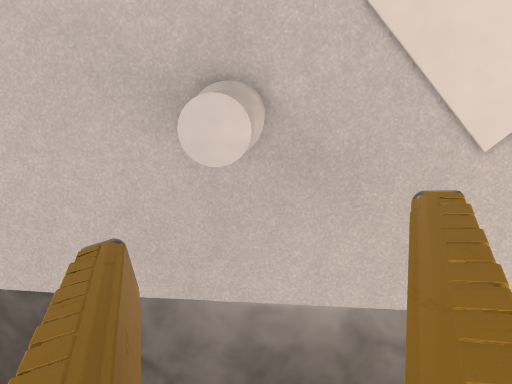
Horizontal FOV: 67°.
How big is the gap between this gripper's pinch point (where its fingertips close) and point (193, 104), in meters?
0.15

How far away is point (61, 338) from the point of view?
99mm

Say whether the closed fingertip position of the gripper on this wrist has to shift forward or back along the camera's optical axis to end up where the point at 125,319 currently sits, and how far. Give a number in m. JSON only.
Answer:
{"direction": "back", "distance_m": 0.048}

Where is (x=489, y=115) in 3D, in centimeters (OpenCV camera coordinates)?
(24.0, -7.9, 39.4)

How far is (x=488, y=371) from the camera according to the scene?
65 millimetres

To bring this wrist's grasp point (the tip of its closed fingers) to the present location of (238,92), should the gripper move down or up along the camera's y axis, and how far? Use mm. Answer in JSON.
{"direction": "up", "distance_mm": 113}

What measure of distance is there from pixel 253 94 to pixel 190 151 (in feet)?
0.33

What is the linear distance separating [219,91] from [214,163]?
0.06 meters

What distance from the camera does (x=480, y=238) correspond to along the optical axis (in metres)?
0.11

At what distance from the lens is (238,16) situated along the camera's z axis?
0.38m

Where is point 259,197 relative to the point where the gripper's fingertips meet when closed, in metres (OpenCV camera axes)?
(-0.001, -0.017, 0.271)

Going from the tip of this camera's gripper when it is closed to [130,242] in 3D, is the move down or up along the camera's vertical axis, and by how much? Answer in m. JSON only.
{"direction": "down", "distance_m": 0.038}

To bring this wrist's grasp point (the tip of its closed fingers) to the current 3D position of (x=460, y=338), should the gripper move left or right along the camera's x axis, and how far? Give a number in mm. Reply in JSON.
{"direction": "right", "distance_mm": 34}

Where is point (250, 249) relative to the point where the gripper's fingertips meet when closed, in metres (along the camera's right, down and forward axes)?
(-0.012, 0.045, 0.290)

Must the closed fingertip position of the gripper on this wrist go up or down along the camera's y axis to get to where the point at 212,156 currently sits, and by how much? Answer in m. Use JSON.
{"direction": "up", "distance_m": 0.050}

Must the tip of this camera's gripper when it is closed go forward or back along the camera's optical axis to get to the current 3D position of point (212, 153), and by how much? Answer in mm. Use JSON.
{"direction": "forward", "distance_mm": 122}

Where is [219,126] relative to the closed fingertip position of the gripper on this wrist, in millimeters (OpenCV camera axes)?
(-32, -71, 112)

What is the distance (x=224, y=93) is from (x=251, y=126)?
3.2cm

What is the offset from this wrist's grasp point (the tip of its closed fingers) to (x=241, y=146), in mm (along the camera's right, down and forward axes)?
(-16, -57, 121)

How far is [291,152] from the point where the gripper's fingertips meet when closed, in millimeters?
265
